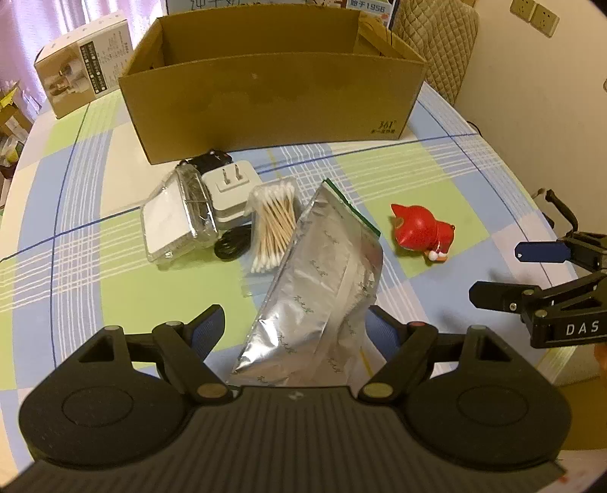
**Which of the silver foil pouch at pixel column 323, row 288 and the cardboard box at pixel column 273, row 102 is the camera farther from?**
the cardboard box

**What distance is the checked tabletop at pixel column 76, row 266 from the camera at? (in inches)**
9.1 inches

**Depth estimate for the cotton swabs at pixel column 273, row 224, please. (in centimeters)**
23.6 centimeters

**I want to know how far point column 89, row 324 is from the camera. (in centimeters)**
20.5 centimeters

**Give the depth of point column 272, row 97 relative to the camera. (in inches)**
10.2 inches

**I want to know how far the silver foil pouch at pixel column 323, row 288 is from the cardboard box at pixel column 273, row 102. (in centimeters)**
19.3 centimeters

